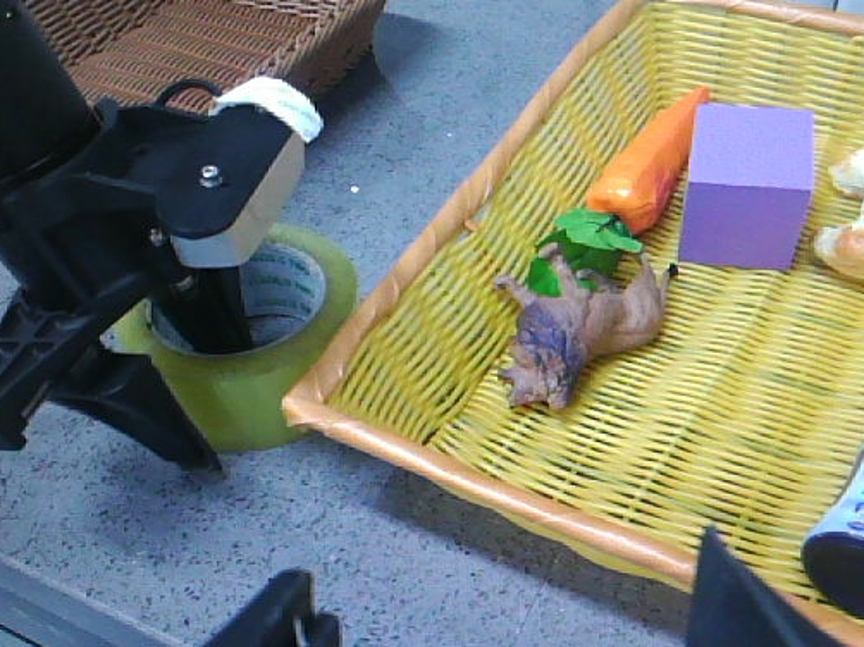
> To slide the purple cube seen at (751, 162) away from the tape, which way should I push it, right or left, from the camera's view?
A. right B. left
A
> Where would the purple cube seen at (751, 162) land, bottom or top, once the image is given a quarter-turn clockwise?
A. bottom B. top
A
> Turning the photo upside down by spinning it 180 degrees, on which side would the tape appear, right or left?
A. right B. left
A
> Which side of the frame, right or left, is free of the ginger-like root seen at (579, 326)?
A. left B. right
A
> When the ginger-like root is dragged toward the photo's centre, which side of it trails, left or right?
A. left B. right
B
